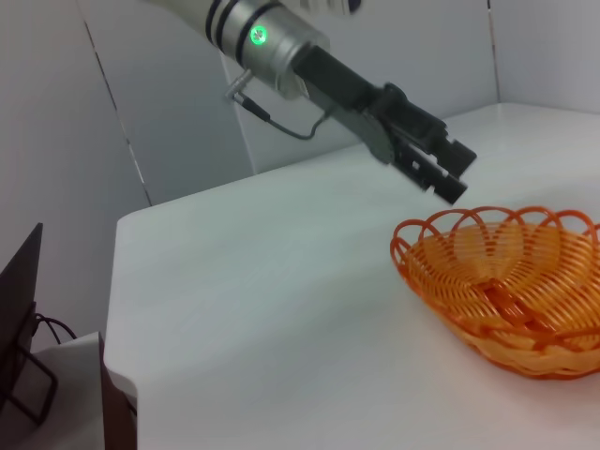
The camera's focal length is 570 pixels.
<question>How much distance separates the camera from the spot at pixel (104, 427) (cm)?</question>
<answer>~69.9 centimeters</answer>
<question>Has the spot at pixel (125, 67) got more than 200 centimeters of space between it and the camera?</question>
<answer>nope</answer>
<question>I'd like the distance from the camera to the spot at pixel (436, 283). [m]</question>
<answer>~0.372 meters</answer>
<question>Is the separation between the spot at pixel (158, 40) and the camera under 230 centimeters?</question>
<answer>yep</answer>
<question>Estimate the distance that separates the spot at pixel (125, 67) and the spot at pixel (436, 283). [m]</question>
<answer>~0.847 meters</answer>
